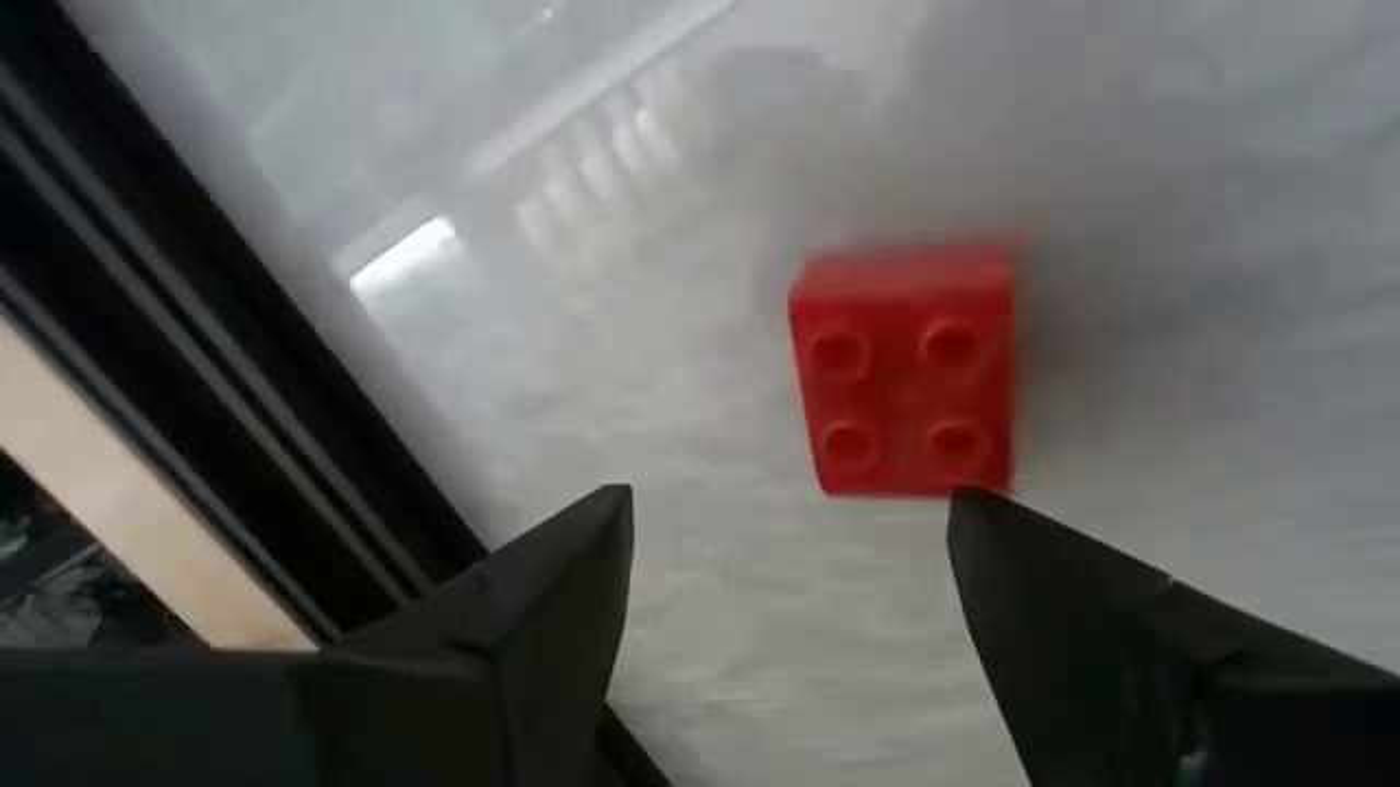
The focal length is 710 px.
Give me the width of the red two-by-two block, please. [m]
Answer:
0.033 m
